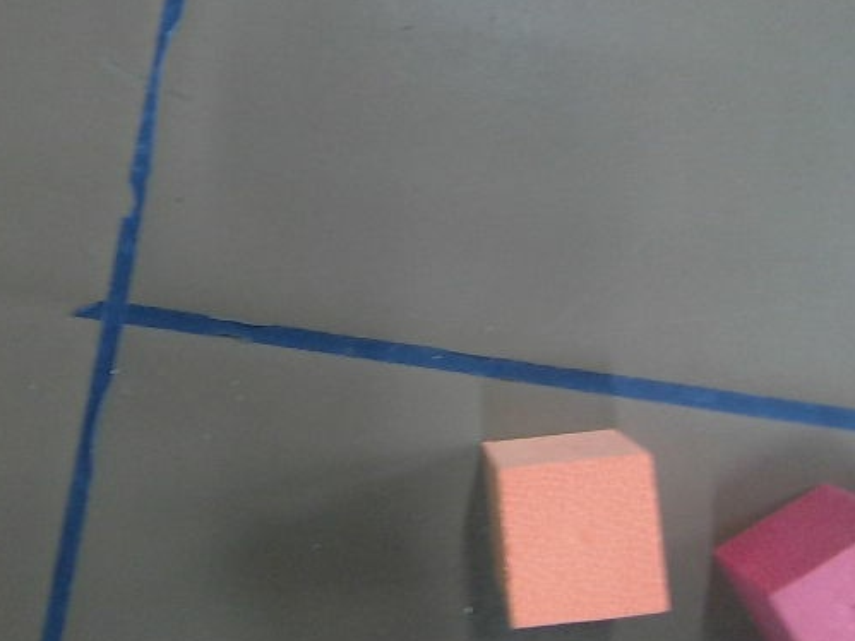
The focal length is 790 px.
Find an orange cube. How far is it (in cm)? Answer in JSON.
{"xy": [574, 520], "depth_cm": 30.4}
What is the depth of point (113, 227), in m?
0.380
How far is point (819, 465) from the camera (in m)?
0.360
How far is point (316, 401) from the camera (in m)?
0.370
